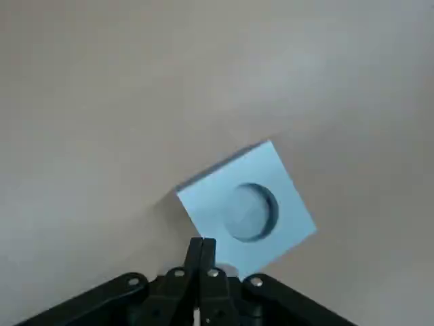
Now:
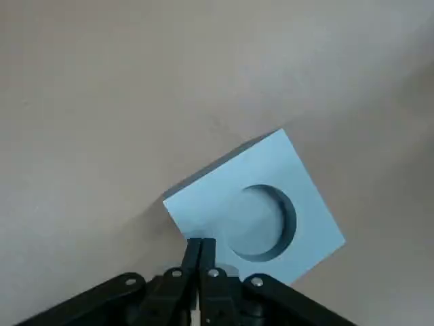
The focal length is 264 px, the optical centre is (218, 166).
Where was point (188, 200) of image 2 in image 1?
[197, 193]
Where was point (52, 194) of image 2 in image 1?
[85, 186]
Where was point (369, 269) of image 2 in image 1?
[343, 258]
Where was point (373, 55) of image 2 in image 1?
[352, 79]
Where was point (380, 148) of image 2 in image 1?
[356, 157]
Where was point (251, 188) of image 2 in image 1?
[244, 185]
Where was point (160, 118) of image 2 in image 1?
[174, 127]
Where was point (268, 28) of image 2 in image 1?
[266, 55]
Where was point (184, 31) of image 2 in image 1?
[196, 56]
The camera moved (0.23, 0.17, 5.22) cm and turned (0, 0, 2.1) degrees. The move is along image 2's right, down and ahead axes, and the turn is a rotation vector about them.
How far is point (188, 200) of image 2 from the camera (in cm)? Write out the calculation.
Same point in image 1: (197, 193)
Lens distortion: small
Without the rotation = (197, 193) rotated by (0, 0, -2.1) degrees = (198, 194)
Parallax in x = 198 - 188 = 10 px
Pixels from centre = 198 - 218 = -20 px
Depth = (focal length · move right - pixels from centre · move ahead) / parallax = (264 · 0.23 - (-20) · 5.22) / 10 = (60.72 - (-104.4)) / 10 = 165.12 / 10 = 16.5 cm
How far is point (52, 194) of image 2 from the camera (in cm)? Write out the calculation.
Same point in image 1: (85, 186)
Lens distortion: small
Without the rotation = (85, 186) rotated by (0, 0, -2.1) degrees = (86, 191)
Parallax in x = 86 - 52 = 34 px
Pixels from centre = 86 - 218 = -132 px
Depth = (focal length · move right - pixels from centre · move ahead) / parallax = (264 · 0.23 - (-132) · 5.22) / 34 = (60.72 - (-689.04)) / 34 = 749.76 / 34 = 22.1 cm
